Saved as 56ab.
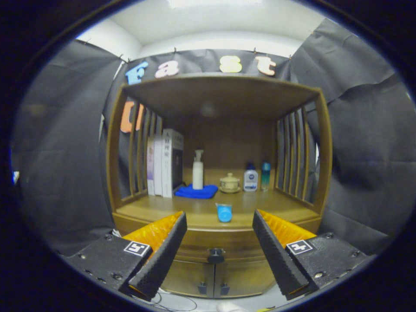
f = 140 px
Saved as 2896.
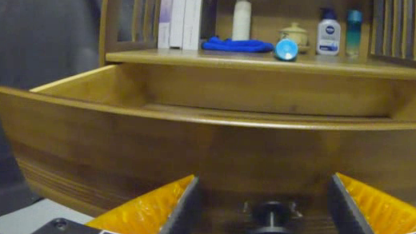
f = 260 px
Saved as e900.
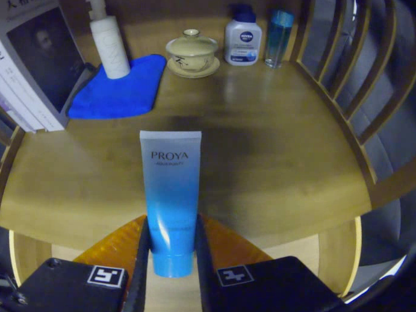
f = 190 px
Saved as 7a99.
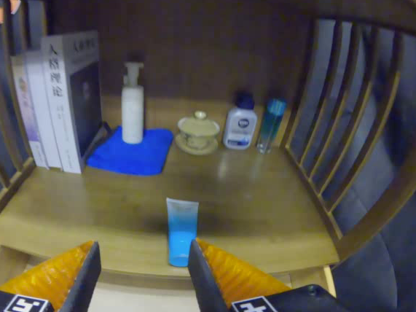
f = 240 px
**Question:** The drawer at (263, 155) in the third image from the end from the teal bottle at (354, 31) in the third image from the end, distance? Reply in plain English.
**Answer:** It's about 578 millimeters.

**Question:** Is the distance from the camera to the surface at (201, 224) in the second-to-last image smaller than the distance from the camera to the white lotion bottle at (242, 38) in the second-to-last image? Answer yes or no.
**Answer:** Yes

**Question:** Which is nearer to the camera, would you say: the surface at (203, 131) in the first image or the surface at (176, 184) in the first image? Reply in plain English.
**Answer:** The surface at (176, 184) in the first image is in front.

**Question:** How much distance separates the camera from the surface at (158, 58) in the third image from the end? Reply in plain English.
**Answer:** I'd estimate 378 millimeters.

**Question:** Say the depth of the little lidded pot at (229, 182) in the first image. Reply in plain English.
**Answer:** Its depth is about 654 millimeters.

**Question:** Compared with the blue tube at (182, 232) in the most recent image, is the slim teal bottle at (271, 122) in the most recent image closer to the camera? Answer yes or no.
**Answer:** No

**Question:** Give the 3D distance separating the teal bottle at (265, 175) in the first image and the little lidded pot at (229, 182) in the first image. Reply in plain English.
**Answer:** Just about 195 millimeters.

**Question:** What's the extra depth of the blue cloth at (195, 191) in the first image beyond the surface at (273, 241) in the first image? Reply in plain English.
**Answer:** 552 millimeters behind.

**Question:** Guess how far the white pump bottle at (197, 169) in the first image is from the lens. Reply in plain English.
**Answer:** Estimated at 673 millimeters.

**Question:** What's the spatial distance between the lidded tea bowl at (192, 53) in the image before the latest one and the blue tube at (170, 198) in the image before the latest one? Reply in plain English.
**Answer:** The distance is about 235 millimeters.

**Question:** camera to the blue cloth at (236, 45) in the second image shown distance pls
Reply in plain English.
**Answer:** It's roughly 538 millimeters from the lens.

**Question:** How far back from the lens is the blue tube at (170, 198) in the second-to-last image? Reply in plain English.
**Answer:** The camera is 123 millimeters from the blue tube at (170, 198) in the second-to-last image.

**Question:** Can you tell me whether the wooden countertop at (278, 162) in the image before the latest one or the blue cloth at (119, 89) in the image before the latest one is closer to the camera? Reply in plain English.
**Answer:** I'd say the wooden countertop.

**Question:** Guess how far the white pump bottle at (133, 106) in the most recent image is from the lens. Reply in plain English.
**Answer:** The depth is 414 millimeters.

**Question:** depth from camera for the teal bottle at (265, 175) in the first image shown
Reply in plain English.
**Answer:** Depth: 674 millimeters.

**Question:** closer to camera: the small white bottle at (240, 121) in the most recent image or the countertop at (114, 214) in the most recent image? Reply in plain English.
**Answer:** The countertop, I think.

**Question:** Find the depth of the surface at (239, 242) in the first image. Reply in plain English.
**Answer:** Roughly 261 millimeters.

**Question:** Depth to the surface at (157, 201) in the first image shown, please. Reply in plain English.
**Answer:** Estimated at 467 millimeters.

